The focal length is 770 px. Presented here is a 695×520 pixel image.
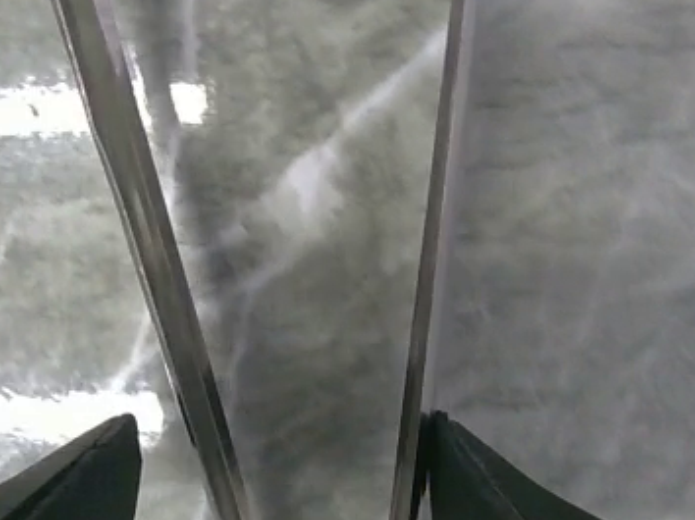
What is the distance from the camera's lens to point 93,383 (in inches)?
6.30

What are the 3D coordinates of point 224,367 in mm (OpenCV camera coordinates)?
(-26, 23, 159)

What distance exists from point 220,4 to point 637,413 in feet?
0.376

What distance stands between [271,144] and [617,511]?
105mm

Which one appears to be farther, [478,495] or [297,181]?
[297,181]

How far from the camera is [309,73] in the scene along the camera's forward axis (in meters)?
0.148

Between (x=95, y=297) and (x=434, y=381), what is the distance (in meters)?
0.072

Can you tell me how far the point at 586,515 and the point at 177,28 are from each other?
0.110m

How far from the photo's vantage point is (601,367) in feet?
0.517

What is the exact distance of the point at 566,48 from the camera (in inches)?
5.78

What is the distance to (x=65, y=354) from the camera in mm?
159

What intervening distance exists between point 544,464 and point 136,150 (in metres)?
0.105

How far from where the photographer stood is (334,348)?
158mm

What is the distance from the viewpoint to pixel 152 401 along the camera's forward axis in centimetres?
16.1

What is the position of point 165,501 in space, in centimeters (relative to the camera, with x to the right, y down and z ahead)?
(-4.0, 5.3, 16.5)

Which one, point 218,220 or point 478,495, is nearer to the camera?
point 478,495

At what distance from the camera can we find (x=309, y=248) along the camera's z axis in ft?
0.506

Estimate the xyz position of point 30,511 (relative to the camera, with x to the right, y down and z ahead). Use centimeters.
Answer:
(-3.9, 3.1, 9.1)

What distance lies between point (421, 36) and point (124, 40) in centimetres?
5.5

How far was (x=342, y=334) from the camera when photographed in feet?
0.516

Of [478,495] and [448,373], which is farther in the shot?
[448,373]
